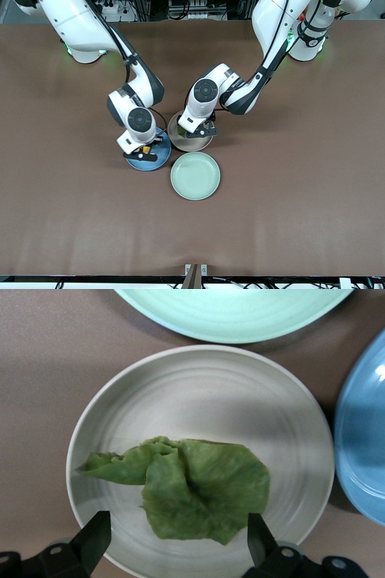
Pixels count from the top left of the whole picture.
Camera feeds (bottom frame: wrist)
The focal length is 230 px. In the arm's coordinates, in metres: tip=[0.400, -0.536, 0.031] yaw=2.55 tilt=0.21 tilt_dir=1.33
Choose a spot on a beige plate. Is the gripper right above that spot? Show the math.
Beige plate: pixel (198, 379)
Where the gripper would land: (178, 507)
Gap right in the picture ≈ 0.019 m
Gap up in the picture ≈ 0.097 m
Picture right, in the arm's axes = (cos(yaw), sin(yaw)) = (cos(2.55), sin(2.55)) = (-0.830, 0.558)
Picture up, in the arm's axes = (-sin(yaw), cos(yaw)) = (-0.558, -0.830)
Move = gap right × picture right + gap up × picture up = 0.019 × (-0.830, 0.558) + 0.097 × (-0.558, -0.830) = (-0.070, -0.070) m
New position = tip + move = (0.400, -0.536) + (-0.070, -0.070) = (0.330, -0.606) m
Distance to move = √((-0.070)² + (-0.070)²) = 0.099 m
Lined up (within 0.02 m)? 0.099 ≥ 0.02, so no
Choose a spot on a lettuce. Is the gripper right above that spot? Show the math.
Lettuce: pixel (198, 491)
Where the gripper would land: (178, 507)
Gap right in the picture ≈ 0.016 m
Gap up in the picture ≈ 0.012 m
Picture right, in the arm's axes = (cos(yaw), sin(yaw)) = (cos(2.55), sin(2.55)) = (-0.830, 0.558)
Picture up, in the arm's axes = (-sin(yaw), cos(yaw)) = (-0.558, -0.830)
Move = gap right × picture right + gap up × picture up = 0.016 × (-0.830, 0.558) + 0.012 × (-0.558, -0.830) = (-0.020, -0.001) m
New position = tip + move = (0.400, -0.536) + (-0.020, -0.001) = (0.380, -0.537) m
Distance to move = √((-0.020)² + (-0.001)²) = 0.02002 m
Lined up (within 0.02 m)? 0.02002 ≥ 0.02, so no
